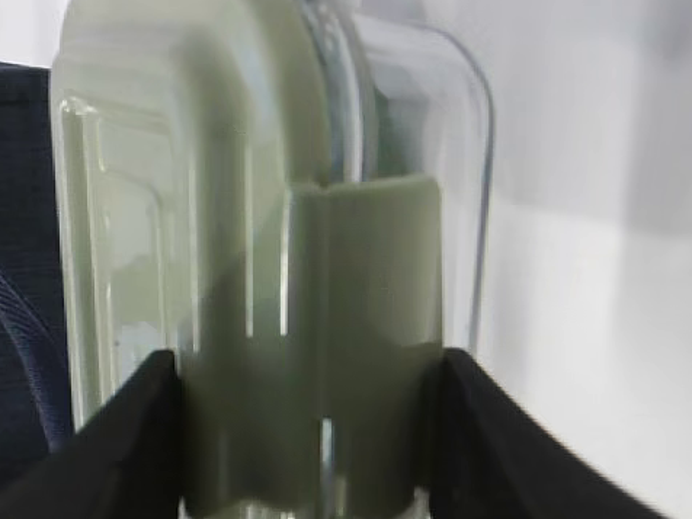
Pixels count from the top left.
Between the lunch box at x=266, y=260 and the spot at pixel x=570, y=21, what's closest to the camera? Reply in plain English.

The lunch box at x=266, y=260 is closer.

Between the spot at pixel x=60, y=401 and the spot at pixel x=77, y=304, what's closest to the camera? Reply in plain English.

The spot at pixel x=77, y=304 is closer.

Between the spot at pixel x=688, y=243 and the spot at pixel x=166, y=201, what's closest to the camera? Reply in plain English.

The spot at pixel x=166, y=201 is closer.

